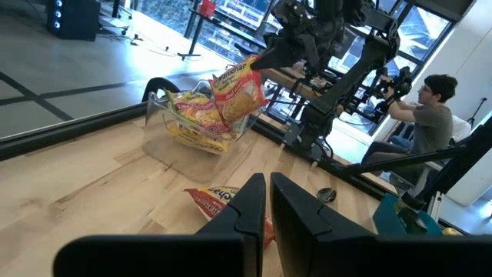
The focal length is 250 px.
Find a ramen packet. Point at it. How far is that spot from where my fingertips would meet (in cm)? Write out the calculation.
Where the fingertips would meet: at (270, 184), depth ≈ 11.0 cm
Ramen packet: at (236, 85), depth ≈ 46.7 cm
Forward = object depth - fingertip depth = 46.7 - 11.0 = 35.7 cm
Right of the fingertips ≈ -3.1 cm
Down from the fingertips ≈ -12.3 cm
Straight-line distance = √(forward² + right² + down²) = √(35.7² + (-3.1)² + (-12.3)²) = 37.9 cm
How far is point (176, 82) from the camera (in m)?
3.407
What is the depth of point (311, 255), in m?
0.059
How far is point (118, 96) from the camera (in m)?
2.436
